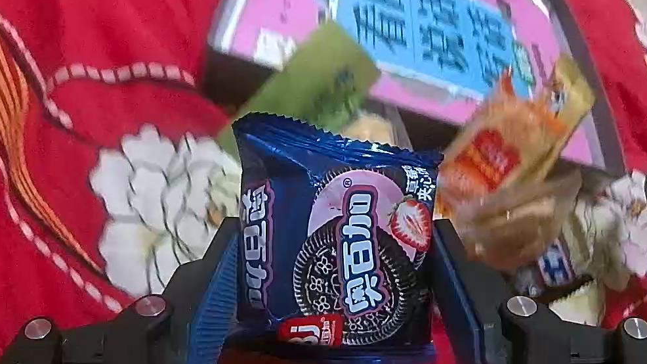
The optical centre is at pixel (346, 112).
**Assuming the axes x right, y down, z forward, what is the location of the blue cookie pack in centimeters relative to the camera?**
[-0.1, 2.4, 10.4]

